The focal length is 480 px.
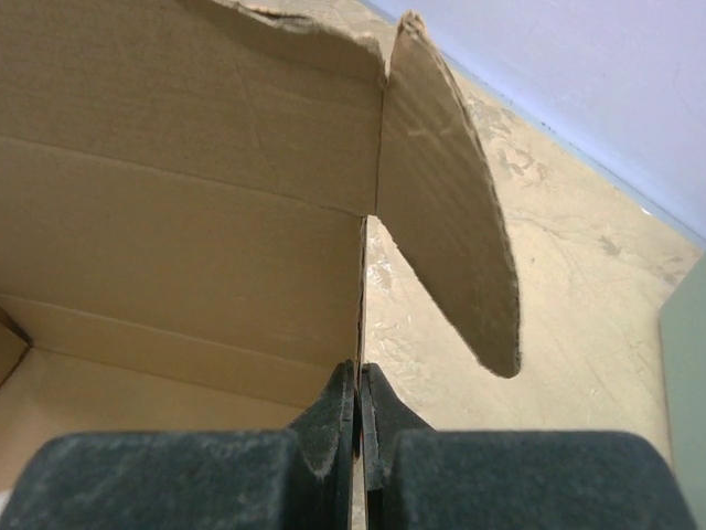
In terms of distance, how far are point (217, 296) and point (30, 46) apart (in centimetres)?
10.5

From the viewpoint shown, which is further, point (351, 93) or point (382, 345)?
point (382, 345)

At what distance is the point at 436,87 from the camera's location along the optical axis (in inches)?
3.01

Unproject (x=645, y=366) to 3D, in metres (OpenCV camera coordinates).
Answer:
(0.228, 0.078, 0.363)

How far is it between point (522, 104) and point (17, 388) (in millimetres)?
551

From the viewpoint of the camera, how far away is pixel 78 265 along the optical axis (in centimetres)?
19.9

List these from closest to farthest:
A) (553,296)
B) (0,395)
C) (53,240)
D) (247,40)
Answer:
(247,40), (53,240), (0,395), (553,296)

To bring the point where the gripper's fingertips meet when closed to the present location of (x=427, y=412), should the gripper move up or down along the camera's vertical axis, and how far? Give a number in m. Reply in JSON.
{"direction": "down", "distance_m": 0.077}

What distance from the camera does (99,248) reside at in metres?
0.179

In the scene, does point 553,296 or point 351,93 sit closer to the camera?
point 351,93

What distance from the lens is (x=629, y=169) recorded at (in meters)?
0.491

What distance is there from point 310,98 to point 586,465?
80 millimetres

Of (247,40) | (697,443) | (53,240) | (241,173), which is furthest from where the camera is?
(697,443)

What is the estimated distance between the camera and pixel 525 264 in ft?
1.369

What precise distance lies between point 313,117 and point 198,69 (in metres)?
0.024

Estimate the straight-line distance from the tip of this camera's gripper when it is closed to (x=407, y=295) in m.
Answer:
0.250

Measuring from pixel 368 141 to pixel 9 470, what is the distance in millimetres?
334

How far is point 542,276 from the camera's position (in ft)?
1.345

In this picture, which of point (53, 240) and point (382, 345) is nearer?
point (53, 240)

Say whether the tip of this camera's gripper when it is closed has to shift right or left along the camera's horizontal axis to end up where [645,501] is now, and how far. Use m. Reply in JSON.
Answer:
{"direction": "right", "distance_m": 0.017}

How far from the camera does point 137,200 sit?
144 mm

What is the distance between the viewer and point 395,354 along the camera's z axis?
363mm

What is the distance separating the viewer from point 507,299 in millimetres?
82

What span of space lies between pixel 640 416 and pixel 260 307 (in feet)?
0.995

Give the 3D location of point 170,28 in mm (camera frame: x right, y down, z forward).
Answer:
(-33, -43, 88)

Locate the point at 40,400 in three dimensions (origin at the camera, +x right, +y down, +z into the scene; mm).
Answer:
(-209, 90, 322)

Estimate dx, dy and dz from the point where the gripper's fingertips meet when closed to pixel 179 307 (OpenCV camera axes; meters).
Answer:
(-0.077, -0.010, 0.060)
